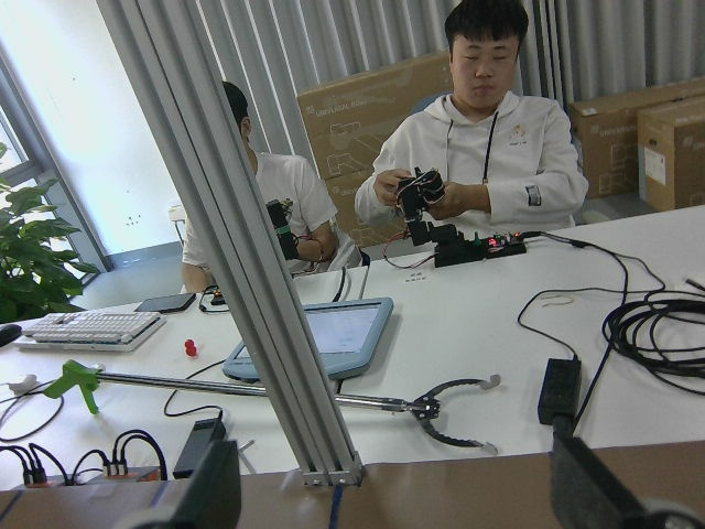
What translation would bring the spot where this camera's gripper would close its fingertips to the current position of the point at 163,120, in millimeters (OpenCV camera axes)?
(-164, -172, 247)

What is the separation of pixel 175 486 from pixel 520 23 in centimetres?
122.2

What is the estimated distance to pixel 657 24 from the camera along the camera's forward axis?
2.89m

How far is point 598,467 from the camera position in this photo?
0.407 feet

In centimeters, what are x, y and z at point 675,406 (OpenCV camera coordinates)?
(41.1, 18.1, 65.4)

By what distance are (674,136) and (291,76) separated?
7.053 feet

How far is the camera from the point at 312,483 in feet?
1.91

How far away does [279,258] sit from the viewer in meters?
0.47

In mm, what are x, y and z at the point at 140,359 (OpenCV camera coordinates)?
(-466, 207, 1114)

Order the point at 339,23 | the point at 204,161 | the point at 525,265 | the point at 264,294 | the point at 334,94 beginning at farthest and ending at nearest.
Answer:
the point at 339,23 > the point at 334,94 > the point at 525,265 > the point at 264,294 > the point at 204,161

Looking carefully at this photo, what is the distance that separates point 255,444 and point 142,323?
56.7cm

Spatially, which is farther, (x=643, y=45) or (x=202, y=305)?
(x=643, y=45)

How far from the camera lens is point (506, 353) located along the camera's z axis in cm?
82.9

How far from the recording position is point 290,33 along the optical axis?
3.13 meters

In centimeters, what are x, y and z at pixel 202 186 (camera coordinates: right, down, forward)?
(-12.7, -6.5, 42.7)

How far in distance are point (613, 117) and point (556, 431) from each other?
2563 millimetres

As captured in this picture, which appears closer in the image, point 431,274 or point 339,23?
point 431,274

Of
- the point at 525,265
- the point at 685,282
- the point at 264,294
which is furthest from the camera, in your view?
the point at 525,265

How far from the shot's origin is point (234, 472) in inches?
5.46

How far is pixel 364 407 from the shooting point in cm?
77.4

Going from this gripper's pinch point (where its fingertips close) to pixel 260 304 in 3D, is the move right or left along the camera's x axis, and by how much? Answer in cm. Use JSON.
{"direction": "left", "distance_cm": 9.9}

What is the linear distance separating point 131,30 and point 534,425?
2.103 ft

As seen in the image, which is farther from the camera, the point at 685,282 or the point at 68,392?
the point at 68,392

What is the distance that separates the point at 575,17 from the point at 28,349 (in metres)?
3.12

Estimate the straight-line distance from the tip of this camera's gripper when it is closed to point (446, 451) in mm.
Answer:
569

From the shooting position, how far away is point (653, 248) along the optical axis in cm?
98.3

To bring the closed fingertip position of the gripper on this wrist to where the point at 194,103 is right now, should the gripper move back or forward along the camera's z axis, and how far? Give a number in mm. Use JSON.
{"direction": "forward", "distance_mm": 239}
